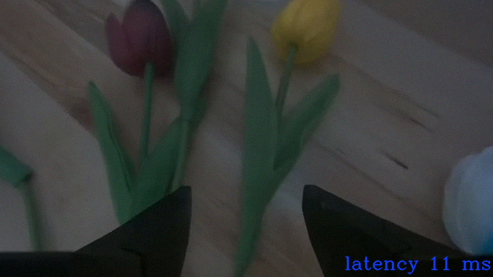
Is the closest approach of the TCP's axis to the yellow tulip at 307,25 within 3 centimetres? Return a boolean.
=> false
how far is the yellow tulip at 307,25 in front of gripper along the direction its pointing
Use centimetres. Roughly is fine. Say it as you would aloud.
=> six centimetres
